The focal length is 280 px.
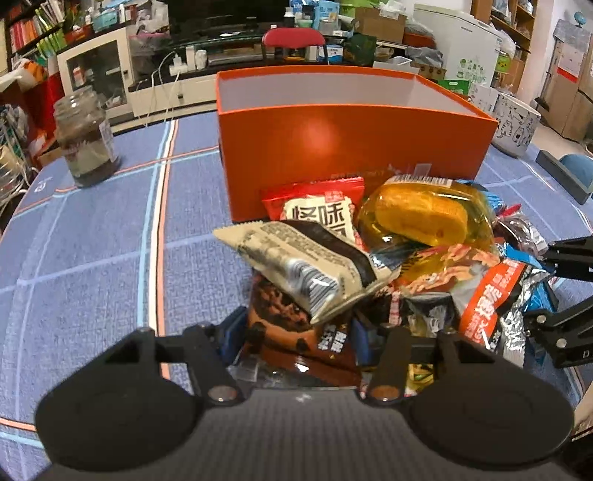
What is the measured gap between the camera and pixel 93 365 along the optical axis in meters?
0.056

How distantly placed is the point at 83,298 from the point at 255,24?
1.738 metres

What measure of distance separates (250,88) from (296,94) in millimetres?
61

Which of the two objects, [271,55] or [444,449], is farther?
[271,55]

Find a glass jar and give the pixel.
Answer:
(87, 144)

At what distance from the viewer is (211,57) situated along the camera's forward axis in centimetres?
117.3

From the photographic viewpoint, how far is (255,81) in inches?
11.53

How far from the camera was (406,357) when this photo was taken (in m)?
0.077

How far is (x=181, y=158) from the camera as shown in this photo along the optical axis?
32.2 cm

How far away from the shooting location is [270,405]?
0.183 feet

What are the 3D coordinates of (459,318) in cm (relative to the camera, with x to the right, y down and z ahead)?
(7.5, 3.6, 11.6)

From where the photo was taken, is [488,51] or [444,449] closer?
[444,449]

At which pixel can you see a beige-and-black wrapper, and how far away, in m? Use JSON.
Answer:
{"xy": [304, 266], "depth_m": 0.124}

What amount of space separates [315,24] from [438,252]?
1.598 m

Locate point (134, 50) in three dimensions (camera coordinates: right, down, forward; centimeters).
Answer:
(-93.3, -106.8, 99.6)

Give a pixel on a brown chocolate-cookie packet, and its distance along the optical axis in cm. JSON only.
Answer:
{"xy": [293, 329], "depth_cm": 12.5}

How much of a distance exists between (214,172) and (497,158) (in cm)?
46.6

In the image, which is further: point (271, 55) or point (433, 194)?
point (271, 55)

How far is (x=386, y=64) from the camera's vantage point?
4.161ft

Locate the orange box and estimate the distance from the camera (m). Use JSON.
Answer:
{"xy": [352, 148], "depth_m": 0.213}

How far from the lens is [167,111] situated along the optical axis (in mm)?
1223
